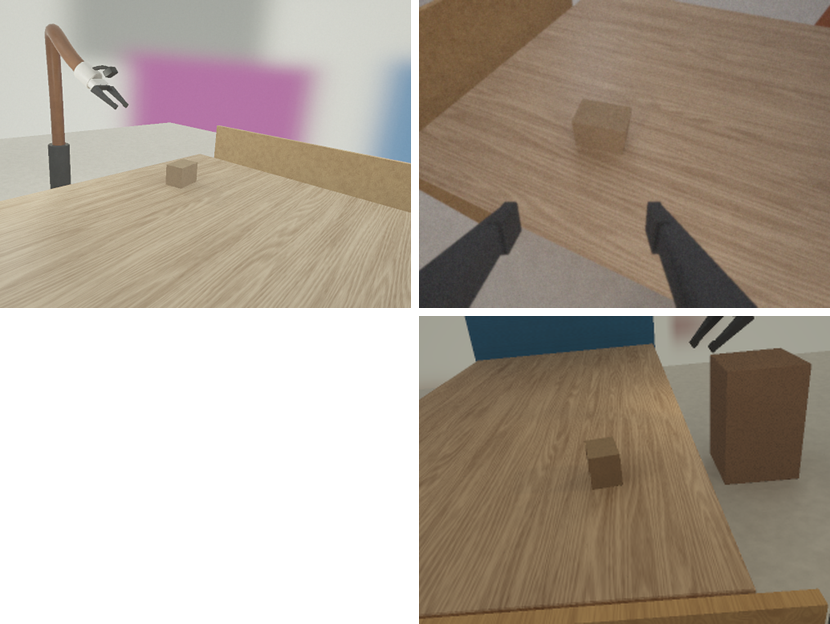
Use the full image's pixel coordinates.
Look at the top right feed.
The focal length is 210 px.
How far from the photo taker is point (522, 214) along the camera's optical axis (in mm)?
331

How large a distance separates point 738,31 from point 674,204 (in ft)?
2.354

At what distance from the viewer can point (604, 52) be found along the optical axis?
0.626 m

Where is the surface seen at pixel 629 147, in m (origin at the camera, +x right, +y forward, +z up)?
(0.009, 0.432, 0.013)

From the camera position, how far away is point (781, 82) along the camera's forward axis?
60.4 centimetres

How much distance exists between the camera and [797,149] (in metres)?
0.471

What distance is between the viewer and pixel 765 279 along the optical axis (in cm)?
32.1

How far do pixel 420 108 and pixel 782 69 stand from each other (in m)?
1.019

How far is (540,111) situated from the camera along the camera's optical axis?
1.528ft

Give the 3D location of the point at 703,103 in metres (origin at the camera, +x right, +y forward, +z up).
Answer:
(0.191, 0.528, 0.123)

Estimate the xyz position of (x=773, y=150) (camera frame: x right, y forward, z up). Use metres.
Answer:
(0.307, 0.462, 0.006)

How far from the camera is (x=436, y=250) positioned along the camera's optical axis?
37.04 inches

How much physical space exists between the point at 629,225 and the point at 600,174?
107 mm

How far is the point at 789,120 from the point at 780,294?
1.255 feet

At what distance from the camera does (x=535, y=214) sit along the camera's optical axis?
1.094 ft

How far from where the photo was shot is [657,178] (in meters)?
0.397

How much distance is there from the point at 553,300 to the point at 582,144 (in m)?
0.865

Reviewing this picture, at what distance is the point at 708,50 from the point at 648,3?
0.381 m
